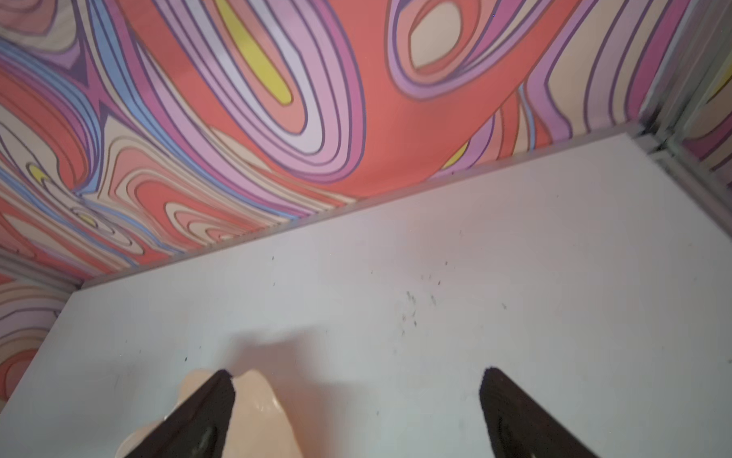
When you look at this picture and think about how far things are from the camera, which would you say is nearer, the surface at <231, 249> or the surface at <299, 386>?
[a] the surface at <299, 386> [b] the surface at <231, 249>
a
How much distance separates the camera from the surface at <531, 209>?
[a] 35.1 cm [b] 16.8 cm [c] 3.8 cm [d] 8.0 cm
a
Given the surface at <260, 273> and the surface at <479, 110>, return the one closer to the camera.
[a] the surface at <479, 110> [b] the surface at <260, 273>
a
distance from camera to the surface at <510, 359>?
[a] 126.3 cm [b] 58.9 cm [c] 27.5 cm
c
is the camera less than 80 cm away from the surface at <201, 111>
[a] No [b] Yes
b
